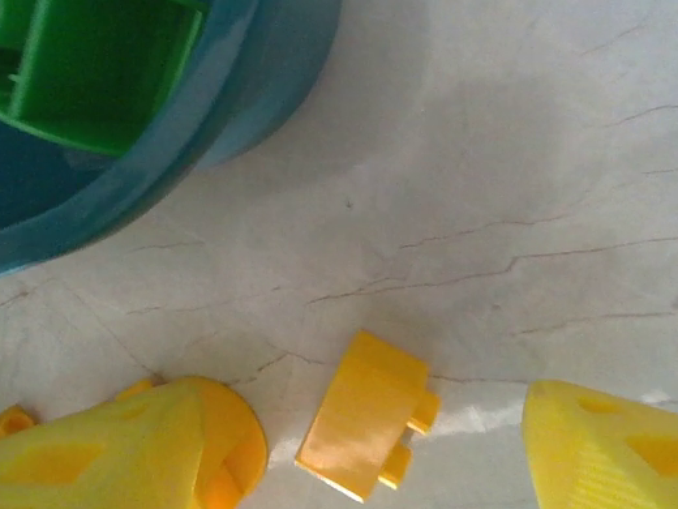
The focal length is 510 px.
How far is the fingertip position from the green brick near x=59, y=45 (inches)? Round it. That's about 3 inches.
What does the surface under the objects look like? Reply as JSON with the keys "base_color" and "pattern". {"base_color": "light grey", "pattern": "marble-like with thin reddish-brown veins"}
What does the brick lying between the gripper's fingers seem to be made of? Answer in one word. Plastic
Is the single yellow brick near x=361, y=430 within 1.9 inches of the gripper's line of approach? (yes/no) Yes.
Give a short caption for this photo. Gripper above toy bricks beside a blue container
